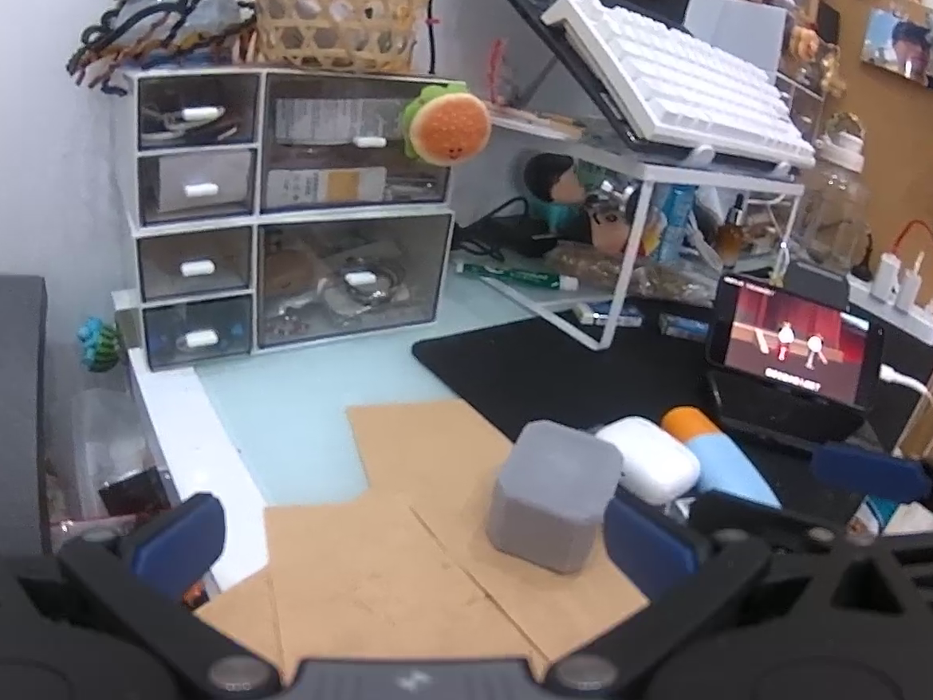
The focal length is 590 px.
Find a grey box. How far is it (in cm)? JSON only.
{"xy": [557, 481], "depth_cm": 23.5}
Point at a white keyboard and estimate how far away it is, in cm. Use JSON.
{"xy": [686, 92], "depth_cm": 36.4}
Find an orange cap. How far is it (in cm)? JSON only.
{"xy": [686, 423], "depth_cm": 31.2}
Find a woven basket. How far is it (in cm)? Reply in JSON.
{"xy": [327, 13], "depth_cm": 27.6}
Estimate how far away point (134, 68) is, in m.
0.297
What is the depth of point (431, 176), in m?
0.386
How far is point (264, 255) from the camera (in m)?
0.348
